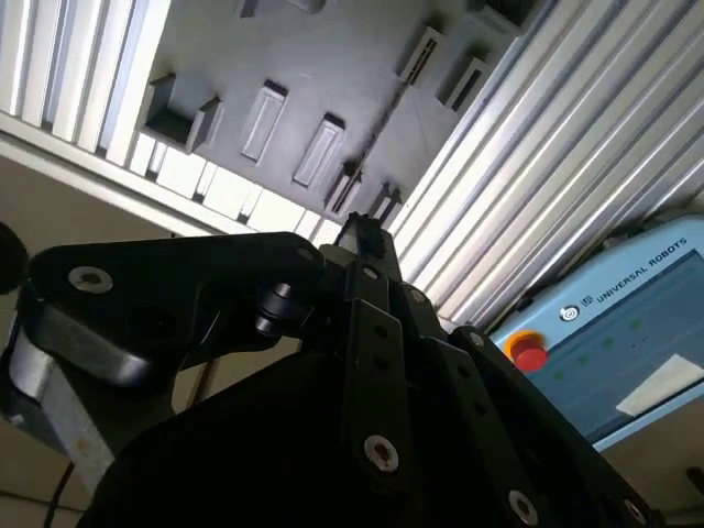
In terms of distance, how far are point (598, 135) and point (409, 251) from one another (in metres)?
0.173

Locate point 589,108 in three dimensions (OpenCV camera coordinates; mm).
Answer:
(178, -115, 321)

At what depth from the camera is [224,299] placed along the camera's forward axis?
94mm

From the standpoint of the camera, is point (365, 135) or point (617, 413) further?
point (617, 413)

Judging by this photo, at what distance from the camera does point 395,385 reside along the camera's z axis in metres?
0.078

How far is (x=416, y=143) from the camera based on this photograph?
12.83 inches

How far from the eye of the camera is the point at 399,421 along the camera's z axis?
0.070 metres

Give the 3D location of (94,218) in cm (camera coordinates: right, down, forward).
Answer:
(-21.8, -3.8, 36.7)

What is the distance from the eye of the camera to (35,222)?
1.206 feet

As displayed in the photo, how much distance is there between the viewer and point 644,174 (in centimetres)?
34.8

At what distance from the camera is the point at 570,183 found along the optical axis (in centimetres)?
35.3

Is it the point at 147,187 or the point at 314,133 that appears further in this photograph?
the point at 147,187

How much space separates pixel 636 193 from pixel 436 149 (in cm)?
17.7

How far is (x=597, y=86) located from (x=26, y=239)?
479 millimetres

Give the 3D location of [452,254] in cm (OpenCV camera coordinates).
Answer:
(9.1, -0.8, 38.9)

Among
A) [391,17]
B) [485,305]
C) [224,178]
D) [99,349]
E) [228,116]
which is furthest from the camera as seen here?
[485,305]

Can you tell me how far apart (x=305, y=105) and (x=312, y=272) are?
0.773 feet

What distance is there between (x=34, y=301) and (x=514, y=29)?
10.91 inches

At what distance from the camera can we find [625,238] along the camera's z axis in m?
0.357

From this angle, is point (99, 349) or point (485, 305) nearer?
point (99, 349)

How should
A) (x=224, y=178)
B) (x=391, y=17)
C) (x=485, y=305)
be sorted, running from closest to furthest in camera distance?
(x=391, y=17) → (x=224, y=178) → (x=485, y=305)

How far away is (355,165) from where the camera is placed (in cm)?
33.0

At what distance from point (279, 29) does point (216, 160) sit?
0.105m
